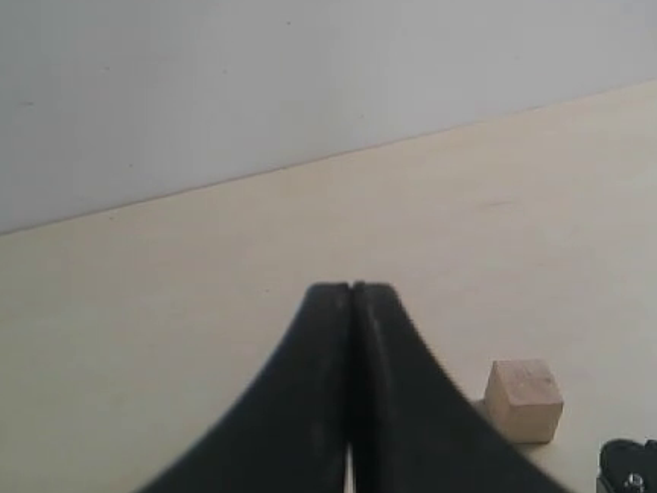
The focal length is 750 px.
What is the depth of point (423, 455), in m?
0.072
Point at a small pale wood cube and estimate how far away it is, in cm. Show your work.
Pixel: (523, 400)
Edge pixels: (523, 361), (523, 442)
Size in the image = 442 - 361 = 81 px
Real size ≈ 5.3 cm
Depth = focal length × real size / size in the image = 750 × 5.3 / 81 = 49.1 cm
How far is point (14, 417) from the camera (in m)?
0.503
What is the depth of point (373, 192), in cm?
75.6
